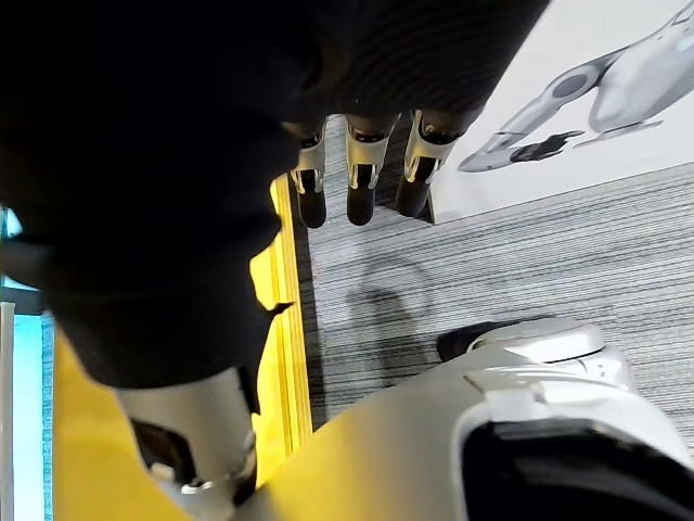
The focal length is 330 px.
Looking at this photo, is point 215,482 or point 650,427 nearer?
point 215,482

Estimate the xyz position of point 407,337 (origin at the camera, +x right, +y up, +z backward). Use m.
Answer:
(0.122, -0.108, -0.573)

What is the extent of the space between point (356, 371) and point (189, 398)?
1.862ft

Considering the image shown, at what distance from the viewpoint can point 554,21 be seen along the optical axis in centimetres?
21.5

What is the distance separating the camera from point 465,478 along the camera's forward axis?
0.373 feet

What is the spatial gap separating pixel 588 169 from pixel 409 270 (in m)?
0.29

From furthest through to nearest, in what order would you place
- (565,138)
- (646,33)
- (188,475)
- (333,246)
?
(333,246)
(565,138)
(646,33)
(188,475)

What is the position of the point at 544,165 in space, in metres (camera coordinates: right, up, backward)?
(0.264, 0.140, -0.414)

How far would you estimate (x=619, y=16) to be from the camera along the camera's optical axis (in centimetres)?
21.6

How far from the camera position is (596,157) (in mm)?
410

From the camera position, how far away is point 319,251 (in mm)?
655

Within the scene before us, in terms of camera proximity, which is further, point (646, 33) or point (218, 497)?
point (646, 33)

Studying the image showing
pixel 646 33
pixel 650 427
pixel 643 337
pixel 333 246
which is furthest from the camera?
pixel 333 246

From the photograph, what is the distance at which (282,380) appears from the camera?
0.43m

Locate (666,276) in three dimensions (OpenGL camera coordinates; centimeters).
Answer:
(45.7, 0.0, -44.7)

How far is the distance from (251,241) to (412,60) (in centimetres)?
4.1

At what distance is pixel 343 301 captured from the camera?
624 mm

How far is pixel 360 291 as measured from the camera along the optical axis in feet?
2.01

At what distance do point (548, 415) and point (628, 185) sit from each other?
543 millimetres

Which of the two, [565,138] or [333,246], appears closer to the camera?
[565,138]

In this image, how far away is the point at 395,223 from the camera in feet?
1.98

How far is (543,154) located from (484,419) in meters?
0.40

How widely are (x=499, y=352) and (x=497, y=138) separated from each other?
9.36 inches
